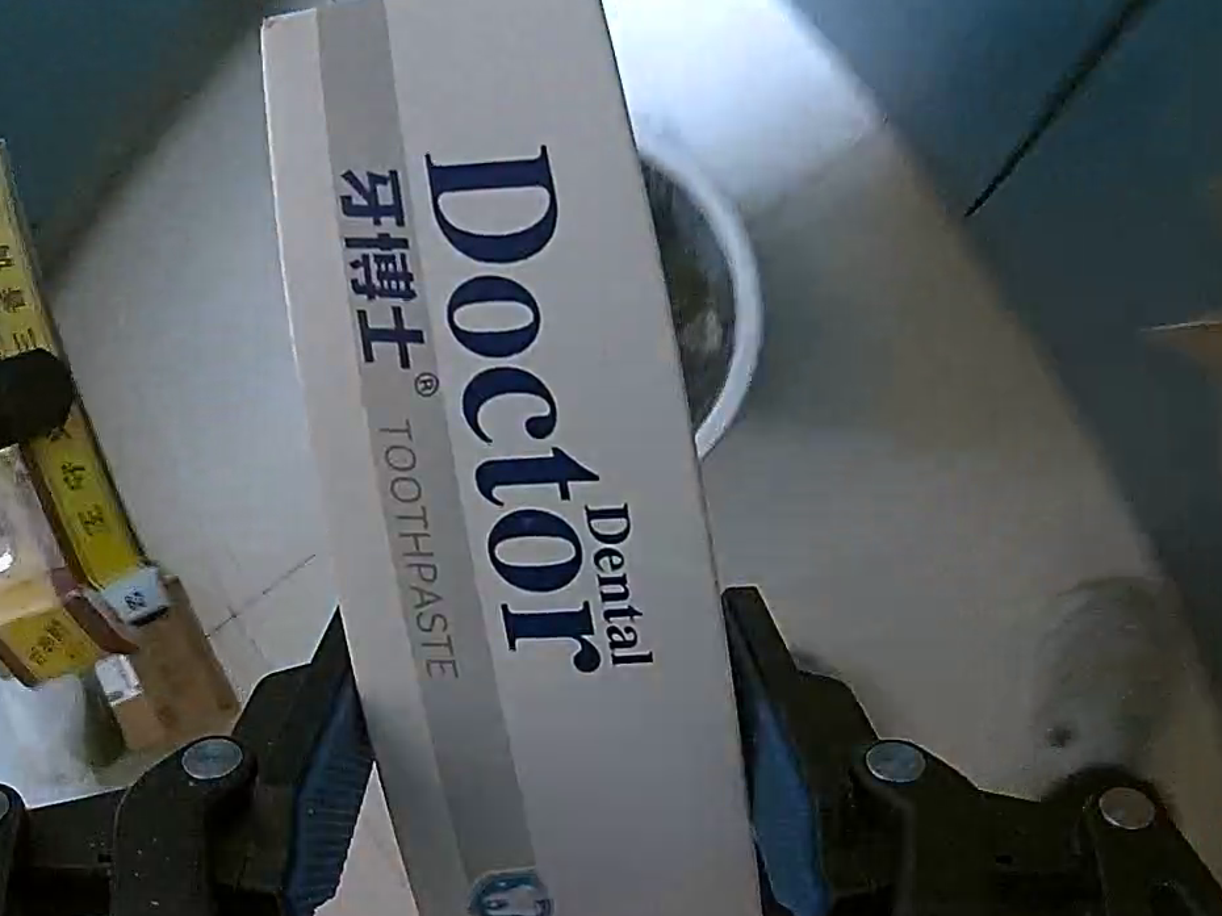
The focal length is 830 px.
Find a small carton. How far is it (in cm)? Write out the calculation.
Pixel: (502, 443)
Edges: (347, 635), (714, 572)
Apparent span = √((714 − 347)² + (635 − 572)²) = 372 px
Real span ≈ 4.3 cm
Distance from the camera = focal length × real span ÷ apparent span = 830 × 4.3 ÷ 372 = 9.6 cm
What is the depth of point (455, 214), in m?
0.093
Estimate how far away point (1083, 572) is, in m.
0.568
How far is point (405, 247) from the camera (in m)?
0.093
